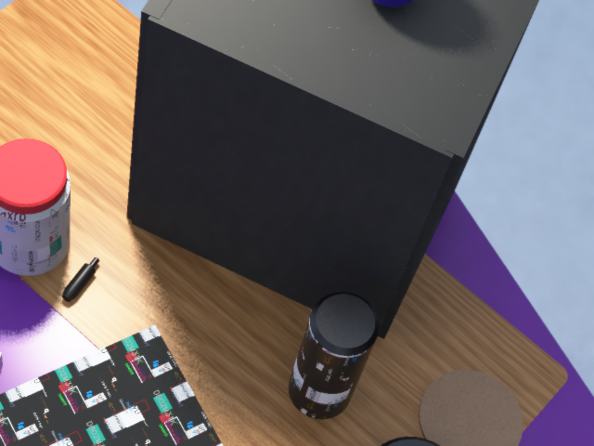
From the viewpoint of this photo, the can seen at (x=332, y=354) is 109.6 cm away.
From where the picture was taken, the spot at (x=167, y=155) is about 115.7 cm away.
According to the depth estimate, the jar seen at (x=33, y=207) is 113.8 cm from the camera.
